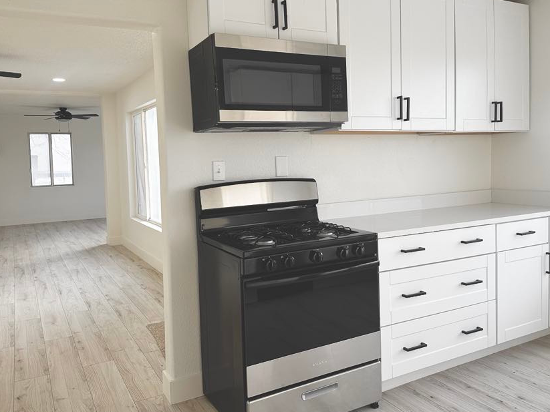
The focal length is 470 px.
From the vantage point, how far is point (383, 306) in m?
2.51

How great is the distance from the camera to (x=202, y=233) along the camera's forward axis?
2577 millimetres

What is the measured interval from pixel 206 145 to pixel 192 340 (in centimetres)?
111

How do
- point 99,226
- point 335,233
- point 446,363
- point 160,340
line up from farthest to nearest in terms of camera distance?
1. point 99,226
2. point 160,340
3. point 446,363
4. point 335,233

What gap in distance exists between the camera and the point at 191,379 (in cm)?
270

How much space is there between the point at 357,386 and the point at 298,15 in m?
1.98

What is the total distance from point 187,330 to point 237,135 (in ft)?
3.74

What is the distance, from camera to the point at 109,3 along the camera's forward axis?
2.39 meters

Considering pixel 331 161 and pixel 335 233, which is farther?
pixel 331 161

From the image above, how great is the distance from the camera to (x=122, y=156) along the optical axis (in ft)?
24.1

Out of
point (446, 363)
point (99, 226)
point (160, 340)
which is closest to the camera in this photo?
point (446, 363)

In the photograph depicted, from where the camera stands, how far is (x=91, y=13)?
7.73 ft

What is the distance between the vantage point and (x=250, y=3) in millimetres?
2362

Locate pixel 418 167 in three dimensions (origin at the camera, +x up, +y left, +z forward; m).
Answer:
(0.29, -1.06, 3.44)

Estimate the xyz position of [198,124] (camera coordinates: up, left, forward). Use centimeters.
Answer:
(43, 41, 249)

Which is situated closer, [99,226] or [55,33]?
[55,33]

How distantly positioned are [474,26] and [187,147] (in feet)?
7.03

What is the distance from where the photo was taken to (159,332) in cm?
379

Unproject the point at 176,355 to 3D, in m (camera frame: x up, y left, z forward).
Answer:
(-0.83, 0.55, 2.67)

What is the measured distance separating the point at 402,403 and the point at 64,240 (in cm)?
735

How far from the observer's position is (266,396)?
2.20 metres

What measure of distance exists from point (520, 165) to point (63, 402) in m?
3.54
